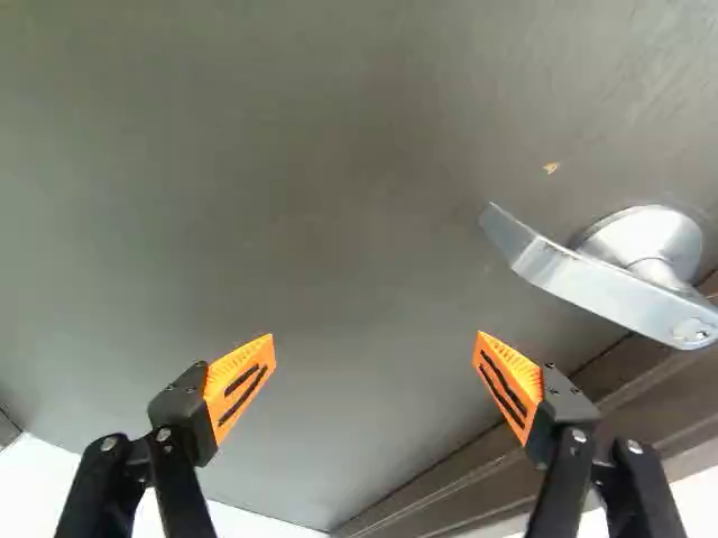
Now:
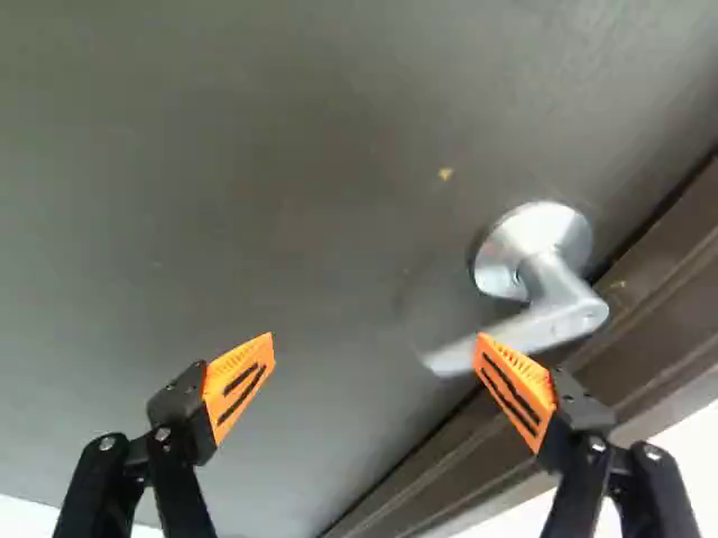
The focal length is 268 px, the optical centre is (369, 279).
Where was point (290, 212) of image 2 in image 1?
[379, 198]
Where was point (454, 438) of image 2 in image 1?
[503, 449]
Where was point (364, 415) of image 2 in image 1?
[409, 412]
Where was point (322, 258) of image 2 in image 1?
[402, 248]
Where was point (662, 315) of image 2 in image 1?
out of view
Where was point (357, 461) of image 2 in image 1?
[391, 457]
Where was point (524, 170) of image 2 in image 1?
[639, 171]
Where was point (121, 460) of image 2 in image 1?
on the gripper
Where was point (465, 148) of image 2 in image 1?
[579, 143]
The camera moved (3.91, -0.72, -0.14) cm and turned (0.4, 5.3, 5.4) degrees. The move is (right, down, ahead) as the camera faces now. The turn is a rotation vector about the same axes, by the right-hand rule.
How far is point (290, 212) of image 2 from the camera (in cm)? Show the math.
Same point in image 1: (379, 198)
Lens distortion: small
Without the rotation = (379, 198) rotated by (-0.4, -5.3, -5.4) degrees = (347, 200)
Disparity in x = 347 − 290 = 57 px
Pixels from centre = 347 − 369 = -22 px
Depth = (focal length × move right − pixels from centre × move ahead) / disparity = (268 × 3.91 − (-22) × (-0.14)) / 57 = (1047.88 − 3.08) / 57 = 1044.8 / 57 = 18.3 cm
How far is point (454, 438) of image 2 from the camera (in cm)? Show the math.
Same point in image 1: (503, 449)
Lens distortion: small
Without the rotation = (503, 449) rotated by (-0.4, -5.3, -5.4) degrees = (488, 433)
Disparity in x = 488 − 454 = 34 px
Pixels from centre = 488 − 369 = 119 px
Depth = (focal length × move right − pixels from centre × move ahead) / disparity = (268 × 3.91 − 119 × (-0.14)) / 34 = (1047.88 − (-16.66)) / 34 = 1064.54 / 34 = 31.3 cm
